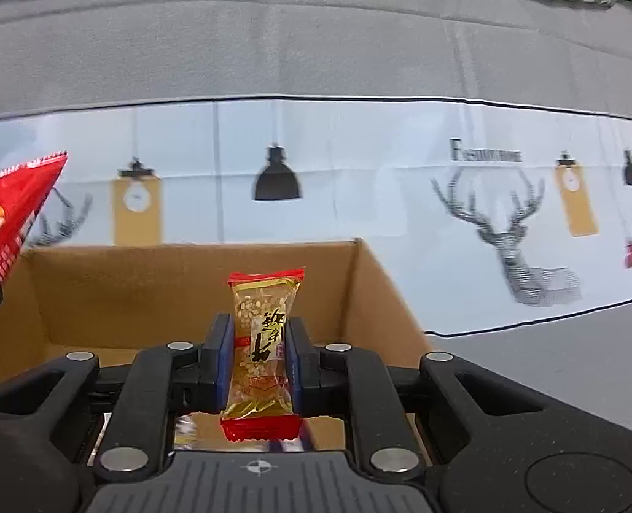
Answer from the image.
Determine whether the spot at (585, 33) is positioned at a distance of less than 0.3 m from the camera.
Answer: no
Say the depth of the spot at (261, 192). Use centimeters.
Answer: 54.1 cm
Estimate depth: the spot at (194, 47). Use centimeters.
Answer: 49.4 cm
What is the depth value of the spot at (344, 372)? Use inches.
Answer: 3.8 in
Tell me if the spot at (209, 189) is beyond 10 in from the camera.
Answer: yes
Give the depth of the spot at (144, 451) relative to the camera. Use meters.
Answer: 0.058 m
